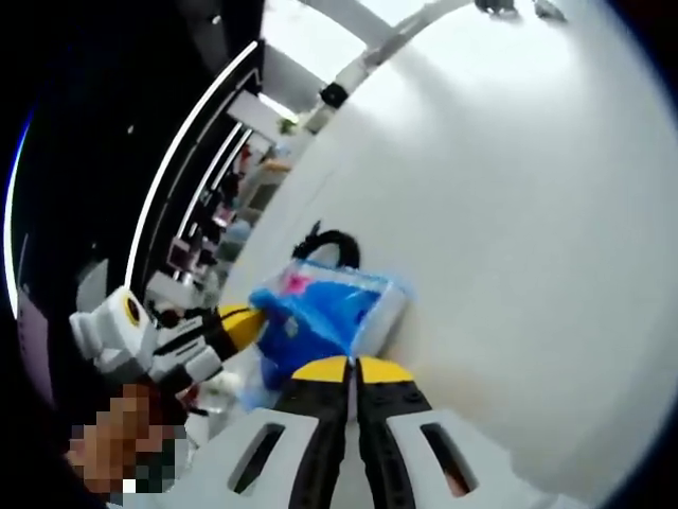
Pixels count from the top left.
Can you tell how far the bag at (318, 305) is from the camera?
approximately 17.2 cm
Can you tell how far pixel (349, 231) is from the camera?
approximately 26.1 cm
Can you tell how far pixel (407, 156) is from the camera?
approximately 23.9 cm
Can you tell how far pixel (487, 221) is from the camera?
approximately 12.7 cm
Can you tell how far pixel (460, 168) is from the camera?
approximately 16.5 cm
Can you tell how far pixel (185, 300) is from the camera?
approximately 426.2 cm
